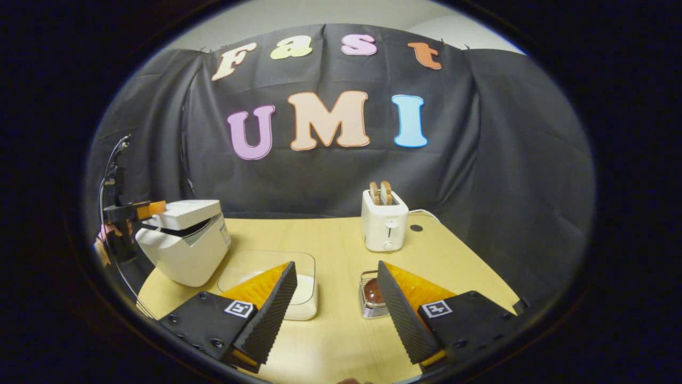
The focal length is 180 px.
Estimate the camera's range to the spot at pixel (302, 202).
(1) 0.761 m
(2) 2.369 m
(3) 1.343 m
(1)
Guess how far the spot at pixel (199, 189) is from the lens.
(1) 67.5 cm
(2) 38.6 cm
(1)
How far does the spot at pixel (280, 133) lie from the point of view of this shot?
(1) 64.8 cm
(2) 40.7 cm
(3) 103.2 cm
(1)
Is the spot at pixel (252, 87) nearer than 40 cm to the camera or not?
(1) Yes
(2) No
(2)
